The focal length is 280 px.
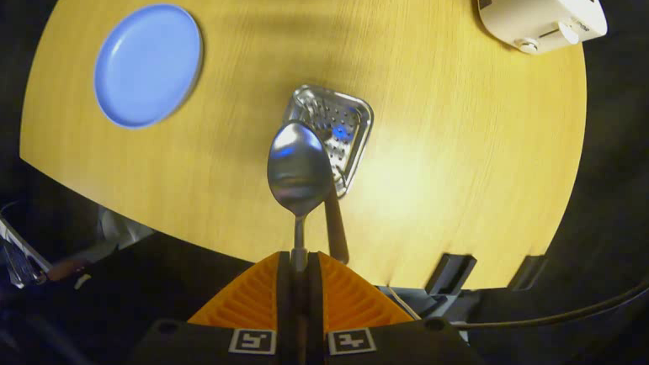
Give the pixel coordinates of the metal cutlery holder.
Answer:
(346,126)

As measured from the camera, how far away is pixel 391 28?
28.9cm

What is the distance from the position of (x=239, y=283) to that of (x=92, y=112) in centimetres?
45.5

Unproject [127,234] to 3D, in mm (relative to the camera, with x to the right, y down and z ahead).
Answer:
(-1050, 364, 1202)

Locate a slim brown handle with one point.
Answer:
(336, 227)

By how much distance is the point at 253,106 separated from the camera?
319mm

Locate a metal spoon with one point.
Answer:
[299,170]

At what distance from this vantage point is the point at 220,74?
312mm

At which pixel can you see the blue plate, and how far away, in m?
(148, 65), 0.306 m

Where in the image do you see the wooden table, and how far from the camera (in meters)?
(455, 113), 0.309 meters

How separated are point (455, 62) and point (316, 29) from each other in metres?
0.186

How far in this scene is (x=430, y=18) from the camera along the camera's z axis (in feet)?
0.925

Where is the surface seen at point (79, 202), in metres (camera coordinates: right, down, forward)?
(-1.390, 0.194, 1.121)

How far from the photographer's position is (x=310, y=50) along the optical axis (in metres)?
0.302

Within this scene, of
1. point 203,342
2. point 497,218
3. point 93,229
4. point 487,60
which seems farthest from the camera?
point 93,229

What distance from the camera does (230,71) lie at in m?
0.311

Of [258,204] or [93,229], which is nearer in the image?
[258,204]

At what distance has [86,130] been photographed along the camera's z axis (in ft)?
1.108

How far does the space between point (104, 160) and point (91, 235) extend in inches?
53.89

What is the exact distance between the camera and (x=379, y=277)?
358mm

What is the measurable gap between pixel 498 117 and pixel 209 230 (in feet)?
1.415

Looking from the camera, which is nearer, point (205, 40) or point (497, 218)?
point (205, 40)
